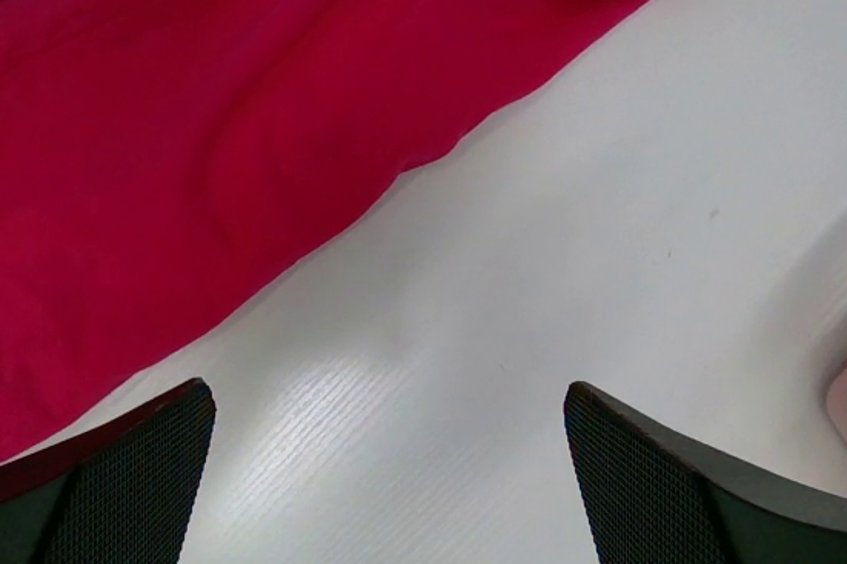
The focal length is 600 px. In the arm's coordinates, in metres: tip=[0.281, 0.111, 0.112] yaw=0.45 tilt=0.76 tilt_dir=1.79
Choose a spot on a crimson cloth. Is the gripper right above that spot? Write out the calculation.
Crimson cloth: pixel (139, 129)
Spot straight below the gripper: (337, 333)
Gap right in the image: about -0.069 m
Gap up in the image: about 0.075 m
Image right, in the arm's axes = (cos(yaw), sin(yaw)) = (cos(0.45), sin(0.45)) = (0.900, 0.435)
Image up, in the arm's axes = (-sin(yaw), cos(yaw)) = (-0.435, 0.900)
Move = gap right * image right + gap up * image up = -0.069 * (0.900, 0.435) + 0.075 * (-0.435, 0.900) = (-0.095, 0.037) m
Goal = tip + move = (0.281, 0.111) + (-0.095, 0.037) = (0.186, 0.148) m
Distance to move = sqrt((-0.095)^2 + 0.037^2) = 0.102 m
Lined up (within 0.02 m)? 0.102 >= 0.02, so no
